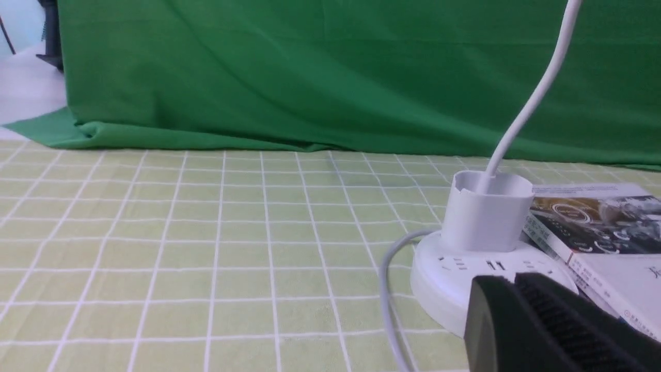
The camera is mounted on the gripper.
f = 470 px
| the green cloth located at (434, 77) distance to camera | 66 cm |
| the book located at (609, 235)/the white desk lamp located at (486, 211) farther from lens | the book |
